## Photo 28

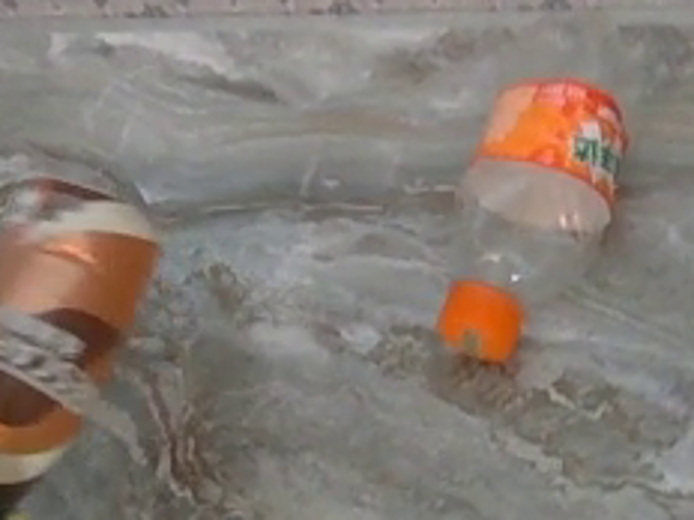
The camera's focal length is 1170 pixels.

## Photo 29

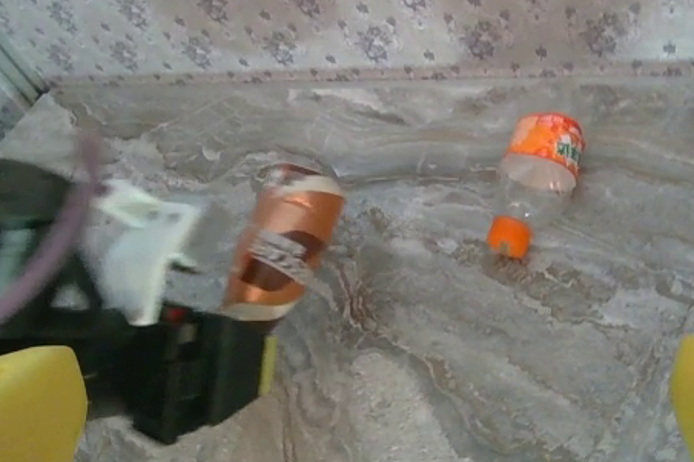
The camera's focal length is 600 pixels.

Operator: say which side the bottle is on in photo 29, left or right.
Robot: right
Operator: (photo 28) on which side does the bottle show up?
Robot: right
